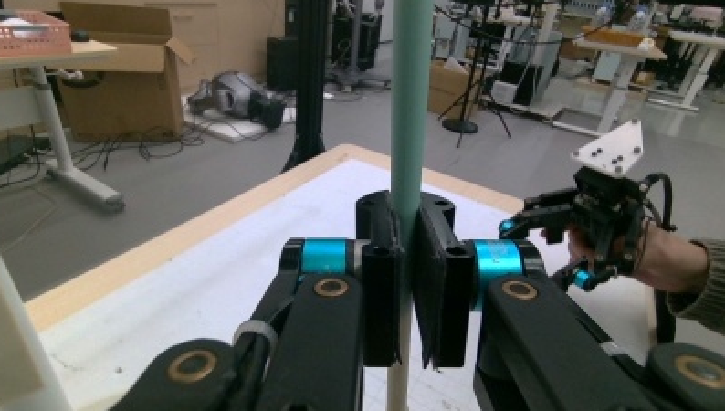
The surface at (543, 123) is at a depth of 332 cm.
Looking through the camera, the surface at (269, 19) is about 326 cm away.
In camera coordinates, the surface at (37, 216) has a depth of 153 cm.
In the comparison between the surface at (291, 106) and the surface at (455, 397), the closer to the camera is the surface at (455, 397).
The surface at (616, 75) sits 307 cm from the camera.
The distance from the camera to the surface at (278, 105) comes out to 250 cm.
The distance separating the surface at (455, 397) and the surface at (543, 123) is roughly 341 cm.
